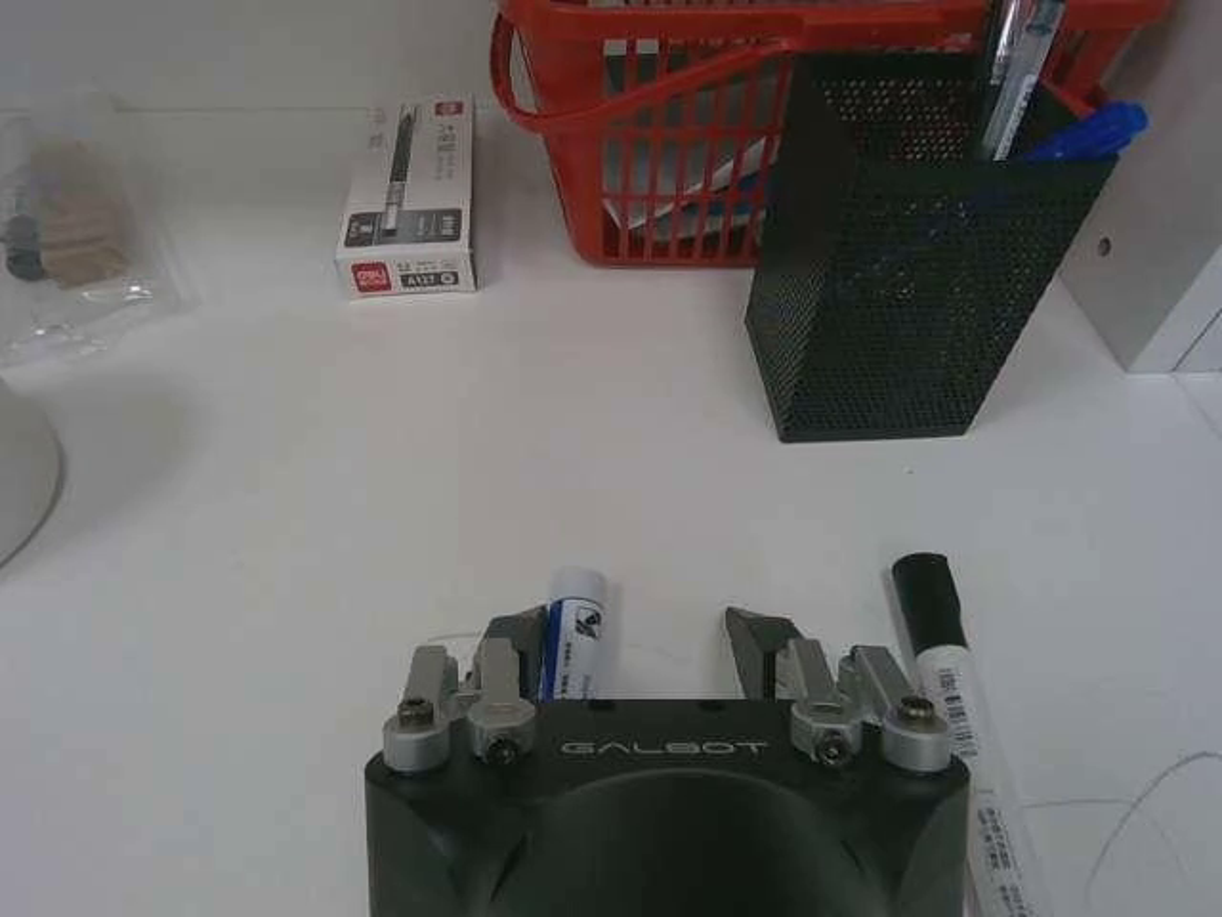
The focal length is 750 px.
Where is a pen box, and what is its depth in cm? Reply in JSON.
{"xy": [909, 258], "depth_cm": 21.5}
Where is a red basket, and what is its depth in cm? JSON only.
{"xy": [659, 96], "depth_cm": 25.4}
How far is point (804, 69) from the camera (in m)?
0.230
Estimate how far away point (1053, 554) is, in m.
0.247
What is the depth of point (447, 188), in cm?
34.4
